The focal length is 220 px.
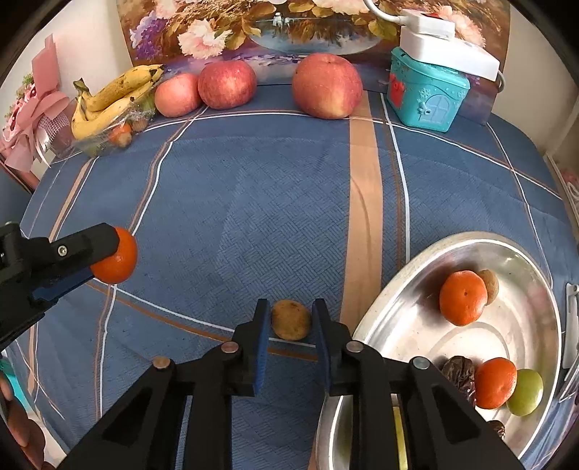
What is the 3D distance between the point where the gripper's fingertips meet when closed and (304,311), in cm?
0.9

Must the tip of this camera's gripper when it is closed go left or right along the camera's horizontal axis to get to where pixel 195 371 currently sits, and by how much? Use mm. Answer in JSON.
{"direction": "left", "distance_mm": 35}

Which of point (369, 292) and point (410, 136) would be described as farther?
point (410, 136)

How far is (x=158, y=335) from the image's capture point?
0.137m

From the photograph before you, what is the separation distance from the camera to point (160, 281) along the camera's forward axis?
0.154 m

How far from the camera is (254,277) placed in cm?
14.8

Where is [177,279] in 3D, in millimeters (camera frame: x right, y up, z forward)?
(-85, -24, 153)

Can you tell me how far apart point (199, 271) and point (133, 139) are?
0.260m

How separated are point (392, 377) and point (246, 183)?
0.167m

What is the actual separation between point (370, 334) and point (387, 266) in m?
0.056

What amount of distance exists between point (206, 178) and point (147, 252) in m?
0.085

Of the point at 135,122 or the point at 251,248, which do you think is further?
the point at 135,122

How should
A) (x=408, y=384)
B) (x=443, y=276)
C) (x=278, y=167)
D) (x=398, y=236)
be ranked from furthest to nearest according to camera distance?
1. (x=278, y=167)
2. (x=398, y=236)
3. (x=443, y=276)
4. (x=408, y=384)

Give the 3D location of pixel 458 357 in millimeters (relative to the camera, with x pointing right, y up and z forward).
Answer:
(112, -72, 101)

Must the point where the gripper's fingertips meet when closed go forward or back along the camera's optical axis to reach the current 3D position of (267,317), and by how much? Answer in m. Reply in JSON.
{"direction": "back", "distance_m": 0.023}

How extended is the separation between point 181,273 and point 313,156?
0.477 ft

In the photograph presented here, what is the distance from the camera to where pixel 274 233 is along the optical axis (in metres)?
0.157

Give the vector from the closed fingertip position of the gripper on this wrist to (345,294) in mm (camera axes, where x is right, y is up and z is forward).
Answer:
(35, 7, 8)

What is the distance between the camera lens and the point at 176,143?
0.700ft

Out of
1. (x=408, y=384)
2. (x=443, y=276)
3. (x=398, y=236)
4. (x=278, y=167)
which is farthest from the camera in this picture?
(x=278, y=167)

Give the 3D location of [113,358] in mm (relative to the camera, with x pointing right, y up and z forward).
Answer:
(-154, -97, 130)

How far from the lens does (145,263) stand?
161 millimetres

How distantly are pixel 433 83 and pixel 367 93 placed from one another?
114 millimetres

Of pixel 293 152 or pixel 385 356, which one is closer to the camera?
pixel 385 356

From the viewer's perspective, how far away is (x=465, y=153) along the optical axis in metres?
0.176

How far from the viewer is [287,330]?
0.391ft

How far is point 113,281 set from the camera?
10.1 centimetres
